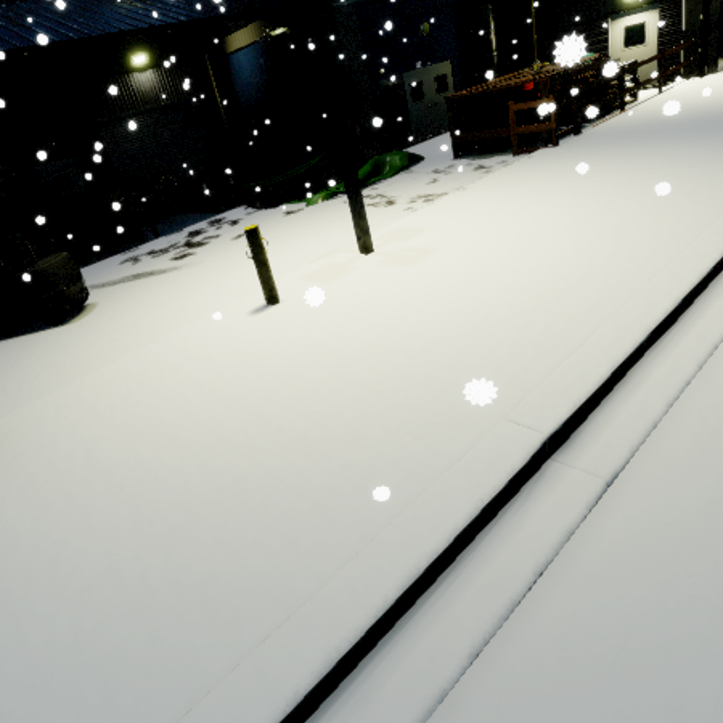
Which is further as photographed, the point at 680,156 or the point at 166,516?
the point at 680,156

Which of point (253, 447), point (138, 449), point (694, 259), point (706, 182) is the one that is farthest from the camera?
point (706, 182)

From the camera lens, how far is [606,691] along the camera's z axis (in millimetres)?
2720

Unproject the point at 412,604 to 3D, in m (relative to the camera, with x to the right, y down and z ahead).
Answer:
(0.27, 1.40, 3.15)

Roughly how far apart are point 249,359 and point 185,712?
3.82 meters

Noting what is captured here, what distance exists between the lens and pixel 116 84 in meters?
18.2

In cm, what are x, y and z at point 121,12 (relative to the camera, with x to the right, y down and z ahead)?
(-754, -1099, 1459)

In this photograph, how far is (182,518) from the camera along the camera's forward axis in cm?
385

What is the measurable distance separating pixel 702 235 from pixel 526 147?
903 centimetres

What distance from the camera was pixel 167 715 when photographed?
2636mm

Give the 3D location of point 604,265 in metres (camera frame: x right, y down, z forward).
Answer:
(2.76, -1.13, 6.23)

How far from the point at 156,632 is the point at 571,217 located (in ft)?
24.8

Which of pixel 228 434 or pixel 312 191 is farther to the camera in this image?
pixel 312 191

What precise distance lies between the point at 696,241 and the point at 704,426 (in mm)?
3089

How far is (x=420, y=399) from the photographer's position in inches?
182

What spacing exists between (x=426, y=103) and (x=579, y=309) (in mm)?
17589

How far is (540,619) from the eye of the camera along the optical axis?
121 inches

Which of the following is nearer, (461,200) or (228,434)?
(228,434)

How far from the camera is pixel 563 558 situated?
3381 mm

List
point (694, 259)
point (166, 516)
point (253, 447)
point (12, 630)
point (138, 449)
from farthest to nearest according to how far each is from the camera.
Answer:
point (694, 259), point (138, 449), point (253, 447), point (166, 516), point (12, 630)

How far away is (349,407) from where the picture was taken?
186 inches

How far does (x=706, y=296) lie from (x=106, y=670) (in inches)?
239

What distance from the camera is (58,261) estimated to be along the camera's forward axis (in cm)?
900
